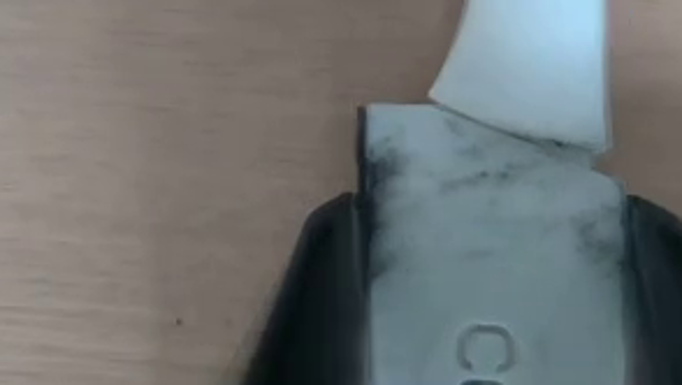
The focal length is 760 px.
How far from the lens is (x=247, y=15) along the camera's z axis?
0.147m

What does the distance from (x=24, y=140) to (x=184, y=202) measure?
0.032m

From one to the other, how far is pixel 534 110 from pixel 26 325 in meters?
0.099

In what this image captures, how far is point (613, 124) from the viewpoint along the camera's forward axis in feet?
0.450

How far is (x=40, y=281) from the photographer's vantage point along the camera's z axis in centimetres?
14.6

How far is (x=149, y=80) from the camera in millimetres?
148

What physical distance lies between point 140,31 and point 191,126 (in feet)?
0.067

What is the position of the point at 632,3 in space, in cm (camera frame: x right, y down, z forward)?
(5.5, -3.6, 13.9)

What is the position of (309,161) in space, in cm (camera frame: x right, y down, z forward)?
(-0.5, -0.6, 14.3)

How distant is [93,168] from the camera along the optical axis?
147 millimetres

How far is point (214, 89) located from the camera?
0.146 meters

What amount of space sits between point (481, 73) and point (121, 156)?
0.068 m

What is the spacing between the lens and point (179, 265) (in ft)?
0.470

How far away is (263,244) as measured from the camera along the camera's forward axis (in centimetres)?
14.2

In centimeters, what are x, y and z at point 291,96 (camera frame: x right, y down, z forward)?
(-0.9, -1.8, 14.4)

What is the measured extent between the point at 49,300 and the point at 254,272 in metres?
0.038

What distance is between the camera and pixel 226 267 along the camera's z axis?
5.61 inches

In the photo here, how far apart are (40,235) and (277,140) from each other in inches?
1.83
